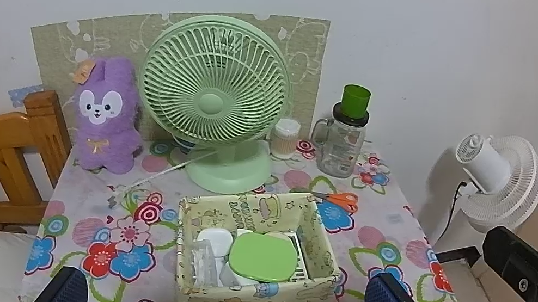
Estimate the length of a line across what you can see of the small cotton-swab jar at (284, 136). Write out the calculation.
Real size ≈ 8.7 cm
Edges: (280, 158), (288, 118)
Size in the image = √((288 - 280)² + (158 - 118)²) = 41 px
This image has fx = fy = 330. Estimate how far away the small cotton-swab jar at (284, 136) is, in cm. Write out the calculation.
Depth = focal length · real size / size in the image = 330 · 8.7 / 41 = 70.0 cm
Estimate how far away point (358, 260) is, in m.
0.509
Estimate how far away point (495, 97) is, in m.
0.720
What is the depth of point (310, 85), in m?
0.689
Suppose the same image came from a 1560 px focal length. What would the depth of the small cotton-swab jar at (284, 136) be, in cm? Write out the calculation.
Depth = focal length · real size / size in the image = 1560 · 8.7 / 41 = 331.0 cm
